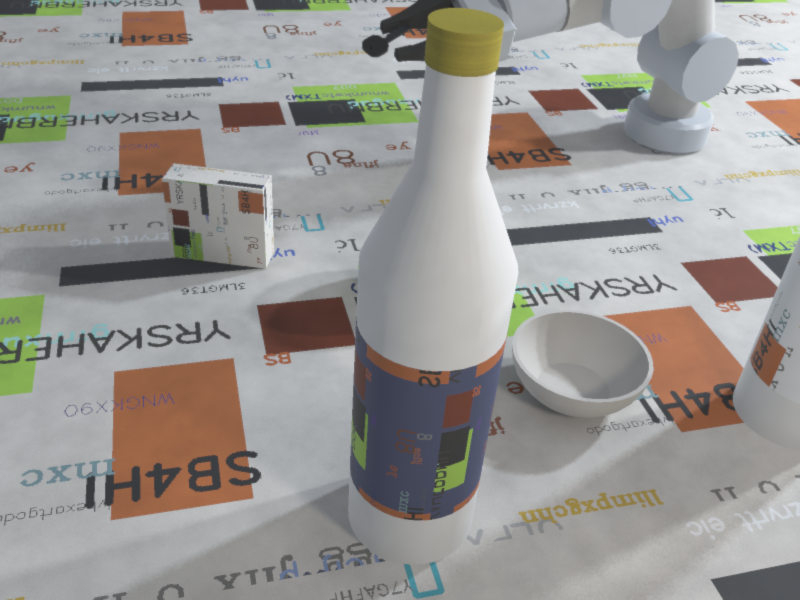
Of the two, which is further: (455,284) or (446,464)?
(446,464)

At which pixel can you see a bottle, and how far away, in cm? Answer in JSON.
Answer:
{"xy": [433, 312], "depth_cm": 36.7}

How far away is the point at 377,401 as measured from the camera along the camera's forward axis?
1.355 feet

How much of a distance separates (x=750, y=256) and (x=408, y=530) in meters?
0.471

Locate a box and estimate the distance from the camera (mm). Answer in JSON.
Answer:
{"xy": [219, 215], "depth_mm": 672}

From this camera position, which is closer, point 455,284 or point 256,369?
point 455,284

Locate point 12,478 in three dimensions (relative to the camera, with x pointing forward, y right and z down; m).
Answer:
(0.509, -0.237, 0.109)

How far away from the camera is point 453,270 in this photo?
36.2 cm

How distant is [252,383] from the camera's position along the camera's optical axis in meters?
0.589

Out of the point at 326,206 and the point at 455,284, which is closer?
the point at 455,284

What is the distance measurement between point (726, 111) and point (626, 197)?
287 mm

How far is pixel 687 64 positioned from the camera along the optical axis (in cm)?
85.3

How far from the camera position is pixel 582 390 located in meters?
0.599

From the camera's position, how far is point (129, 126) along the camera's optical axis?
889mm

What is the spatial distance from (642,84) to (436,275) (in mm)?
819

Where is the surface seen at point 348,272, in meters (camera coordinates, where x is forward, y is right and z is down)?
(0.703, -0.044, -0.023)

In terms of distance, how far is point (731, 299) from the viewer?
0.708 m

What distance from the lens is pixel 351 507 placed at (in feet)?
1.600

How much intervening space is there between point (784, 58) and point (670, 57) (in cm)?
42.3
